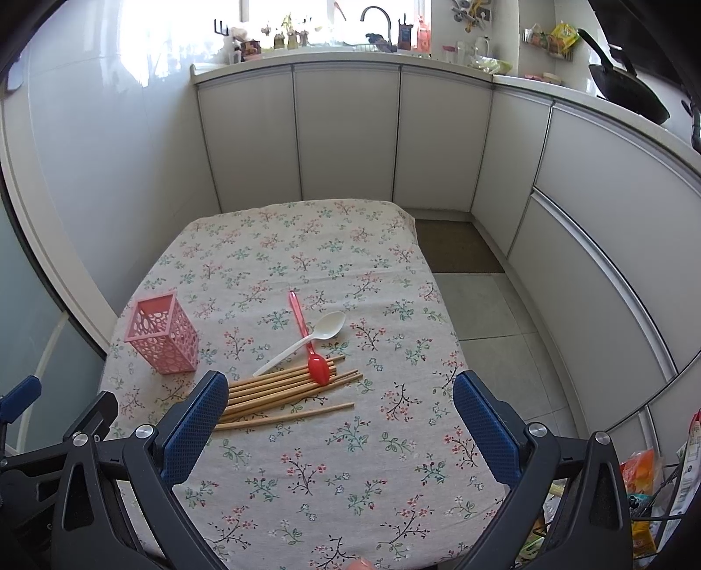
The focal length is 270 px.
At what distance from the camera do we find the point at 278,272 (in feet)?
1.676

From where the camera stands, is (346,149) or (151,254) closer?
(151,254)

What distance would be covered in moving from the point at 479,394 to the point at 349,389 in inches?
10.77

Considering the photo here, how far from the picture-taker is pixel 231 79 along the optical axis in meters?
0.719

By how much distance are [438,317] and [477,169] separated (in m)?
0.963

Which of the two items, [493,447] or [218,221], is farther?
[218,221]

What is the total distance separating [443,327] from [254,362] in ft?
0.965

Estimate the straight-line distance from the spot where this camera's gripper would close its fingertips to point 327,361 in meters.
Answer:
0.246

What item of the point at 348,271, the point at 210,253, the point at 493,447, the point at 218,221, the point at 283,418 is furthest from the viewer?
the point at 218,221

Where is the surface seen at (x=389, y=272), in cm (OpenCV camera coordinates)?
(8.8, -4.5, 50.2)

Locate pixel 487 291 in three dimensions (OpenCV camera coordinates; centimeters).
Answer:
(55.3, -2.0, 91.9)

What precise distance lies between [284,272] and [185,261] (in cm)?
25.0

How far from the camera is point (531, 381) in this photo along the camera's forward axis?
2.120ft

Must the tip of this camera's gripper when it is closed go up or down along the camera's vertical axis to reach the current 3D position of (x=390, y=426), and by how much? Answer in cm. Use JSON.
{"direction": "down", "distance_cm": 12.6}

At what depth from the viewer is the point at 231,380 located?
34.7 cm

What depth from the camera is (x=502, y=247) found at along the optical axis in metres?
0.940

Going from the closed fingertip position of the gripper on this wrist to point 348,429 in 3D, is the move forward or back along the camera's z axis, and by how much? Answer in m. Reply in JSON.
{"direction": "forward", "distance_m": 0.174}

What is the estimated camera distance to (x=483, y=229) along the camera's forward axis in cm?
112.8

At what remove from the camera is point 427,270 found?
1.668ft

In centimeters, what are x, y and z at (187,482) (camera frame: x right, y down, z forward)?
(-19.5, 23.5, 23.6)

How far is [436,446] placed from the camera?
0.282 meters

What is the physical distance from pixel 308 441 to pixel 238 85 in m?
1.144

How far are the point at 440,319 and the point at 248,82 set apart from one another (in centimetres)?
105.1

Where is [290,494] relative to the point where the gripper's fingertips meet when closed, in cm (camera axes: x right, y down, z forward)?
(-6.1, 19.1, 11.5)

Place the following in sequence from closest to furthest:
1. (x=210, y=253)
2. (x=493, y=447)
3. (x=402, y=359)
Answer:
(x=493, y=447), (x=402, y=359), (x=210, y=253)

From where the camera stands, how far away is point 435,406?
12.58 inches

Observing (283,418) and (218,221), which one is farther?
(218,221)
